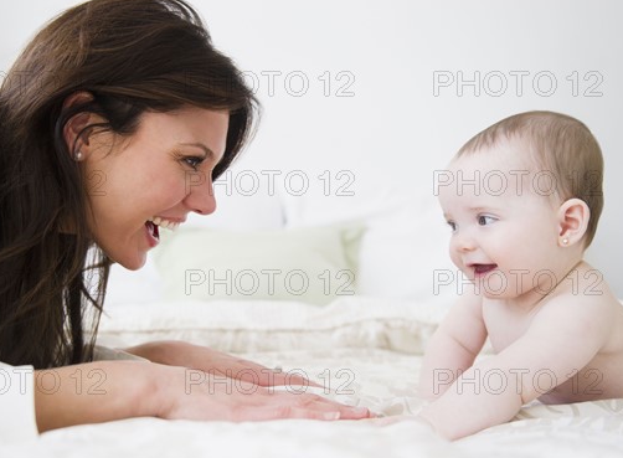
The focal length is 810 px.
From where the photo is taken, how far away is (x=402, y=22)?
304 cm

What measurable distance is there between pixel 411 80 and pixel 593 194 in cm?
199

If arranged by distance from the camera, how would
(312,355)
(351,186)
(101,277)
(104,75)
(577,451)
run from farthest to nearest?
(351,186)
(312,355)
(101,277)
(104,75)
(577,451)

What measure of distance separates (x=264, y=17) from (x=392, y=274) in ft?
3.71

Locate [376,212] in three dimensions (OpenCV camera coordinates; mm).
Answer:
(222, -55, 2761)

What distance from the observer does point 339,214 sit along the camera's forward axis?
9.05 feet

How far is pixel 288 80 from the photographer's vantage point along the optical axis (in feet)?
10.1

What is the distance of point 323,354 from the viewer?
1685 mm

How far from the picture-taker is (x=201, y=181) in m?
1.24

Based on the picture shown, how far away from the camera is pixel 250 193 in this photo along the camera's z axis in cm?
291

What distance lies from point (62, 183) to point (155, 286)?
1.43m

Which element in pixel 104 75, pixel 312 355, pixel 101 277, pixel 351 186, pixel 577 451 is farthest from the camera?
pixel 351 186

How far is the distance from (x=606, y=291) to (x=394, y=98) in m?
2.05

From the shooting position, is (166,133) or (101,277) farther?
(101,277)

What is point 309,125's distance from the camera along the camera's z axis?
307 centimetres

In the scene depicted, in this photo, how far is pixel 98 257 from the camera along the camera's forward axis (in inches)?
57.7

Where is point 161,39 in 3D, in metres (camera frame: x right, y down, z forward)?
(-0.21, -0.27, 1.15)

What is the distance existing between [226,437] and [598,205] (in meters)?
0.67

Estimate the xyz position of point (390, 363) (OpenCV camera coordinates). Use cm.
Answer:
(16, 27, 161)

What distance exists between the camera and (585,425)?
89 cm

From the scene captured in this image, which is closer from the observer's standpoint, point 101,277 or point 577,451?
point 577,451

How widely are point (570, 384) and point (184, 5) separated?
31.7 inches

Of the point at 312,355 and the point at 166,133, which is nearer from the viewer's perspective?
the point at 166,133
